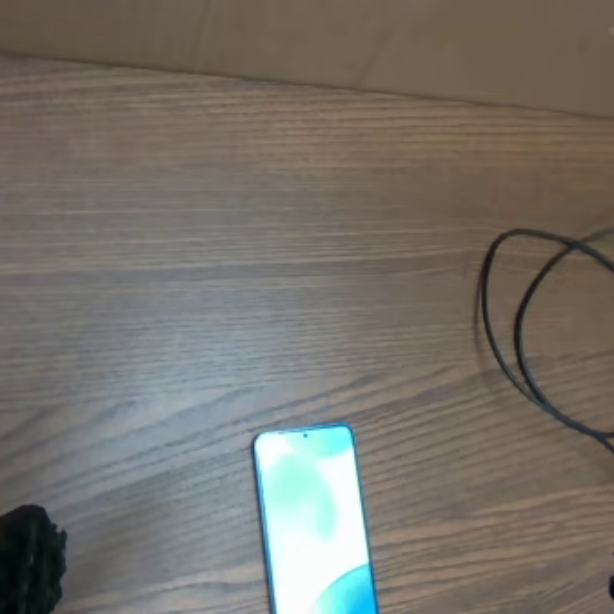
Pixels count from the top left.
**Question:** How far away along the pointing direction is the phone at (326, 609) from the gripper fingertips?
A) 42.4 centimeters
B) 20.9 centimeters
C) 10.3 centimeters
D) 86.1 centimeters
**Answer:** B

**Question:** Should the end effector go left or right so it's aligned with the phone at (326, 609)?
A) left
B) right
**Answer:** A

